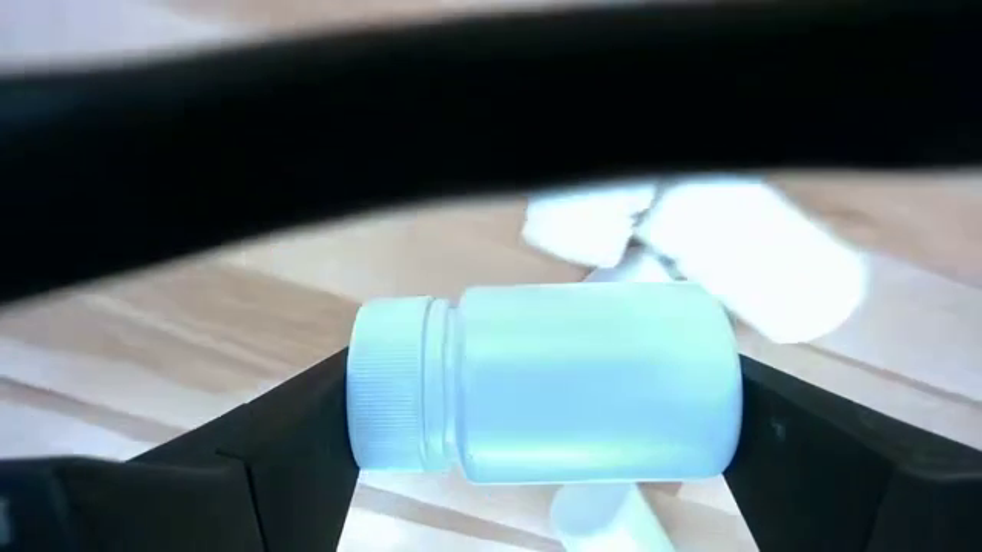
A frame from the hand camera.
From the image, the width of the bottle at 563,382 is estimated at 36 millimeters.
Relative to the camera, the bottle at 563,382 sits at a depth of 84 millimeters.
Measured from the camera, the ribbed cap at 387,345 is 88 millimeters away.
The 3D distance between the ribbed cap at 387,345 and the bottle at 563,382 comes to 31 millimeters.
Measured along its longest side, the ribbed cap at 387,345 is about 31 millimeters.
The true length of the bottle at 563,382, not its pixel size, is 69 millimeters.
